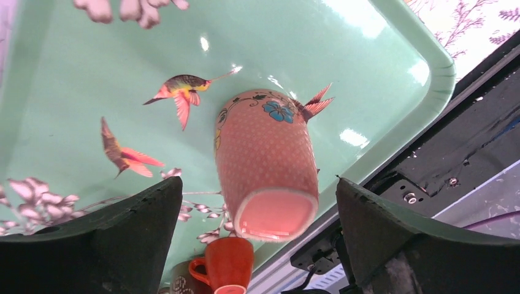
Would shifting the gripper slightly rightward, as seen by the camera, bring it nearer to the dark brown mug? Format: JSON
Answer:
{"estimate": "no"}
To tap the dark brown mug on the edge nearest to the gripper, which edge should the gripper aim for, right or left as seen by the camera? Format: JSON
Answer:
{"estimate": "right"}
